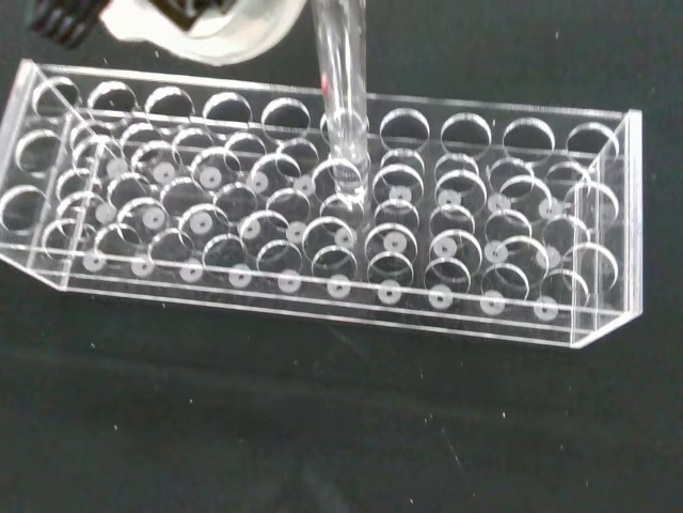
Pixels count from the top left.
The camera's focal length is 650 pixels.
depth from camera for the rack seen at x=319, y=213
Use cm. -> 32.0 cm, roughly.
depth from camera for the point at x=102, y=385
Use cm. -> 30.1 cm, roughly.
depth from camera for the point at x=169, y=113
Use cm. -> 33.4 cm, roughly.
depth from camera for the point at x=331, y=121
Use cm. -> 25.0 cm, roughly.
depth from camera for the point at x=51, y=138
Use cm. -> 29.6 cm, roughly.
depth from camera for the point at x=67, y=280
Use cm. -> 31.6 cm, roughly.
